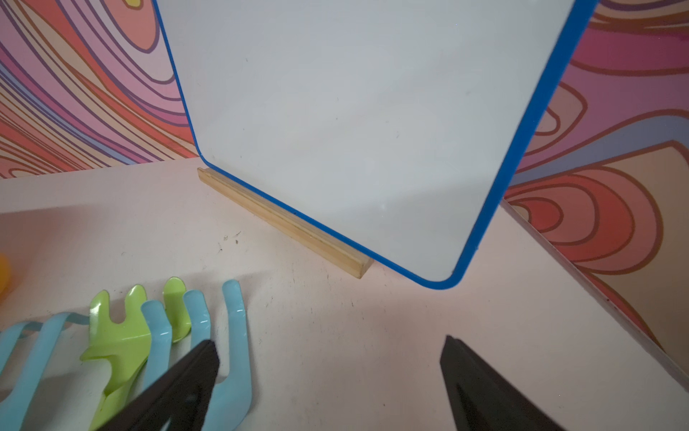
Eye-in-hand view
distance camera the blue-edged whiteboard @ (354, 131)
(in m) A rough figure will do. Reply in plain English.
Judging by eye, the blue-edged whiteboard @ (354, 131) is 0.14 metres from the camera.
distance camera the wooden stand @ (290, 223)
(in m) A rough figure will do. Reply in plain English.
Judging by eye, the wooden stand @ (290, 223) is 0.21 metres from the camera.
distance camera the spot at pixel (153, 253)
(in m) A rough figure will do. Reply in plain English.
Judging by eye, the spot at pixel (153, 253) is 0.24 metres from the camera.
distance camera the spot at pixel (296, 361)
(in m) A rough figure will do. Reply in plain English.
Judging by eye, the spot at pixel (296, 361) is 0.17 metres from the camera.
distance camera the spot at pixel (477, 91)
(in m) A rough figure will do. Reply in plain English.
Judging by eye, the spot at pixel (477, 91) is 0.10 metres from the camera.
